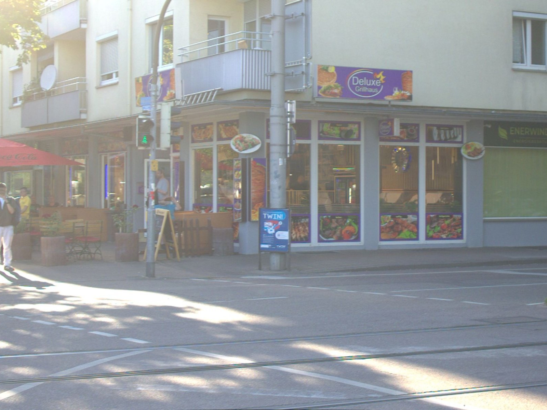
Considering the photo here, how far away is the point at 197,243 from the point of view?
25.8m

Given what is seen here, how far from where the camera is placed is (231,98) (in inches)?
1069

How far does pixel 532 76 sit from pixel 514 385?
2114 cm

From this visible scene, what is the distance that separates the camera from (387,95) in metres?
26.0

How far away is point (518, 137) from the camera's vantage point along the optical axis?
29644 mm

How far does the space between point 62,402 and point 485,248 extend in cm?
2149

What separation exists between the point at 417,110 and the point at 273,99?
3.27 meters

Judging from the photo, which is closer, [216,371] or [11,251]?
[216,371]

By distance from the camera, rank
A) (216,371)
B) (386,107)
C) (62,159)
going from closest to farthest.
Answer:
(216,371), (386,107), (62,159)

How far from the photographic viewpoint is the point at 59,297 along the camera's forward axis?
17814mm

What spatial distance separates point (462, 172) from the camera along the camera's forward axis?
96.7 feet

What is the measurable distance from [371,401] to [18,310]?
822 centimetres

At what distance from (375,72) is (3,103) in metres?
24.3

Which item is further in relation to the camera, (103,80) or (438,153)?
(103,80)

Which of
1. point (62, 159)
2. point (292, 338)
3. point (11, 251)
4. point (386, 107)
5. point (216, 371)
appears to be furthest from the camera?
point (62, 159)

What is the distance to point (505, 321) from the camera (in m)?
14.2

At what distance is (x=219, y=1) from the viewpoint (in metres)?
29.1

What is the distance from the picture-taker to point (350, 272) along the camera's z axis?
23.8 m

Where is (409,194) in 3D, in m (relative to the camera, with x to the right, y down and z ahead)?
(3.68, -0.27, 31.81)

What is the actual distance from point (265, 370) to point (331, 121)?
674 inches

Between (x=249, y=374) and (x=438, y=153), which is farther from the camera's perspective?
(x=438, y=153)

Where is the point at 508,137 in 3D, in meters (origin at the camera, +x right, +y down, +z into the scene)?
(5.91, -1.68, 29.49)

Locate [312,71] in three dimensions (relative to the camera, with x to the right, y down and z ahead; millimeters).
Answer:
(786, -2632, 23330)
